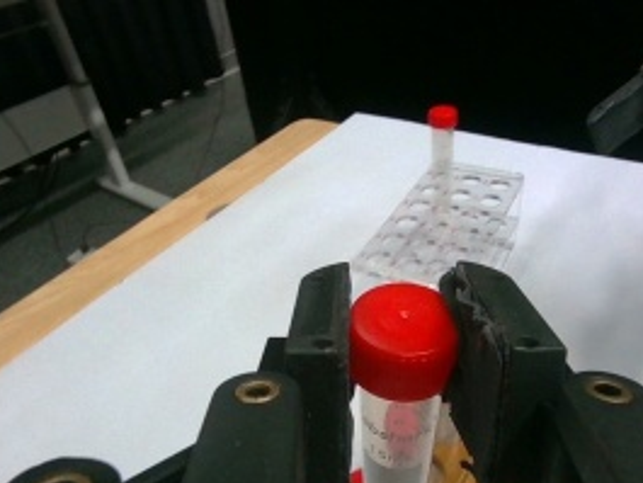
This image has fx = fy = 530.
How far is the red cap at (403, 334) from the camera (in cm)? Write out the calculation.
Actual size ~ 2.0 cm
Edges: (403, 285), (403, 401)
Size in pixels = 401 - 285 = 116 px
Depth = focal length * actual size / size in pixels = 530 * 2.0 / 116 = 9.1 cm
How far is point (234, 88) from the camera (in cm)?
255.5
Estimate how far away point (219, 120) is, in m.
2.28
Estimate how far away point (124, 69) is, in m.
2.21
